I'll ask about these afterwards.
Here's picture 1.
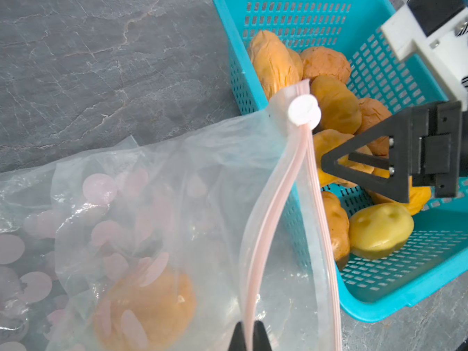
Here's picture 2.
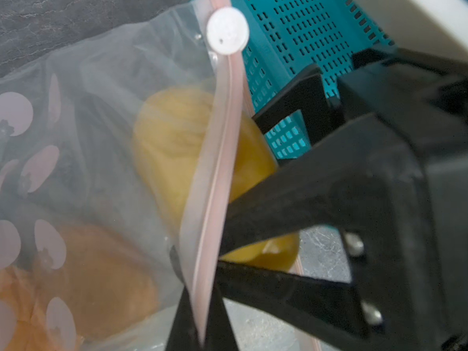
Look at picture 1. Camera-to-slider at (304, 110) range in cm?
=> around 12.4 centimetres
